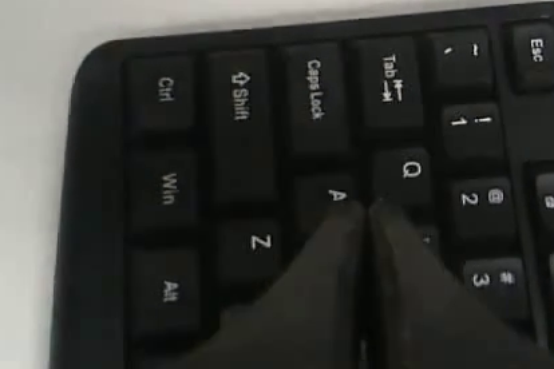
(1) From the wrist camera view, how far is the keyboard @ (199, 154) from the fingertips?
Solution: 6.1 cm
